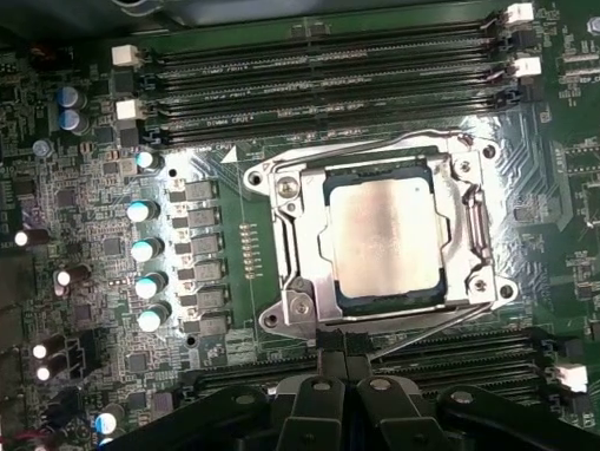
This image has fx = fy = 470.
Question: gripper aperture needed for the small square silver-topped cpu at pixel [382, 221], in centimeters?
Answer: Approx. 4.1 cm.

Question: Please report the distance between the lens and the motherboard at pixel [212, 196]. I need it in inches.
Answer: Approx. 7.2 in.

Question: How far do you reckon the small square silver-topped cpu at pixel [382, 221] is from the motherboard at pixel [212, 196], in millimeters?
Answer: Approx. 67 mm.

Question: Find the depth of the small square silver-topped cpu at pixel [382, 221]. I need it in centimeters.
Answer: Approx. 18.0 cm.

